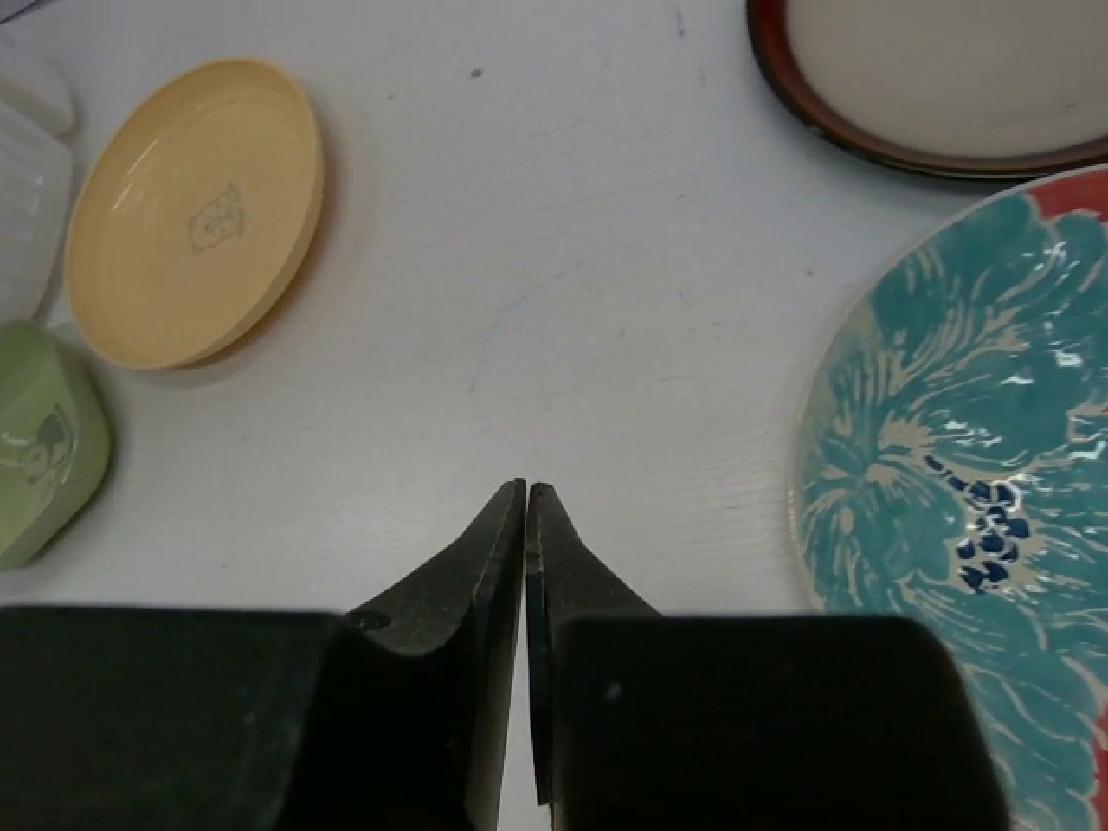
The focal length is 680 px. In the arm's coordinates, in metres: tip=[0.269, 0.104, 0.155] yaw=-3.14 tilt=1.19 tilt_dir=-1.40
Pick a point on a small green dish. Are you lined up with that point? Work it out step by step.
Small green dish: pixel (56, 442)
Spot straight below the gripper: (673, 553)
Error right in the image ≈ -0.393 m
Error up in the image ≈ 0.080 m
Image right, in the arm's axes = (cos(yaw), sin(yaw)) = (cos(-3.14), sin(-3.14)) = (-1.000, -0.002)
Image up, in the arm's axes = (-sin(yaw), cos(yaw)) = (0.002, -1.000)
Move = error right × image right + error up × image up = -0.393 × (-1.000, -0.002) + 0.080 × (0.002, -1.000) = (0.393, -0.079) m
New position = tip + move = (0.269, 0.104) + (0.393, -0.079) = (0.662, 0.025) m
Length of the move = √(0.393² + (-0.079)²) = 0.401 m
Lined up (within 0.02 m)? 0.401 ≥ 0.02, so no
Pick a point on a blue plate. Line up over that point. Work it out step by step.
Blue plate: pixel (947, 501)
Spot straight below the gripper: (673, 553)
Error right in the image ≈ 0.099 m
Error up in the image ≈ 0.014 m
Image right, in the arm's axes = (cos(yaw), sin(yaw)) = (cos(-3.14), sin(-3.14)) = (-1.000, -0.002)
Image up, in the arm's axes = (-sin(yaw), cos(yaw)) = (0.002, -1.000)
Move = error right × image right + error up × image up = 0.099 × (-1.000, -0.002) + 0.014 × (0.002, -1.000) = (-0.099, -0.014) m
New position = tip + move = (0.269, 0.104) + (-0.099, -0.014) = (0.170, 0.090) m
Length of the move = √((-0.099)² + (-0.014)²) = 0.100 m
Lined up already (within 0.02 m)? 0.100 ≥ 0.02, so no
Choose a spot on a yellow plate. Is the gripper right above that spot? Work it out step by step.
Yellow plate: pixel (198, 206)
Spot straight below the gripper: (673, 553)
Error right in the image ≈ -0.290 m
Error up in the image ≈ 0.221 m
Image right, in the arm's axes = (cos(yaw), sin(yaw)) = (cos(-3.14), sin(-3.14)) = (-1.000, -0.002)
Image up, in the arm's axes = (-sin(yaw), cos(yaw)) = (0.002, -1.000)
Move = error right × image right + error up × image up = -0.290 × (-1.000, -0.002) + 0.221 × (0.002, -1.000) = (0.290, -0.220) m
New position = tip + move = (0.269, 0.104) + (0.290, -0.220) = (0.559, -0.116) m
Length of the move = √(0.290² + (-0.220)²) = 0.364 m
Lined up (within 0.02 m)? 0.364 ≥ 0.02, so no
